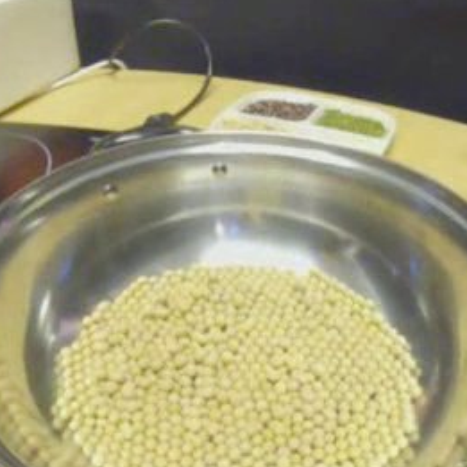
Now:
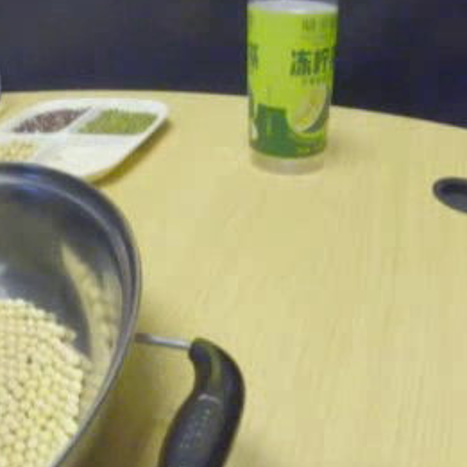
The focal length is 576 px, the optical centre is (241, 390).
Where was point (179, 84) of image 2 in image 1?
[379, 97]
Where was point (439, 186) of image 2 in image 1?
out of view
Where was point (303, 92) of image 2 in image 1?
out of view
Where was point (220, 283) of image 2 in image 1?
out of view
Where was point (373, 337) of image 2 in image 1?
out of view
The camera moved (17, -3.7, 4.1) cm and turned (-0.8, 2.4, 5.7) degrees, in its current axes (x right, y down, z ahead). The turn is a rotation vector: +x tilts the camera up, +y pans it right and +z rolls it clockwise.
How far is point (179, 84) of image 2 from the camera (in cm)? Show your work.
Match in image 1: (379, 97)
Lens distortion: too large to triangulate
Depth by eye ≈ 62.3 cm
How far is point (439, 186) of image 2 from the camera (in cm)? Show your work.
Match in image 1: out of view, so can't triangulate
Depth by eye ≈ 41.6 cm
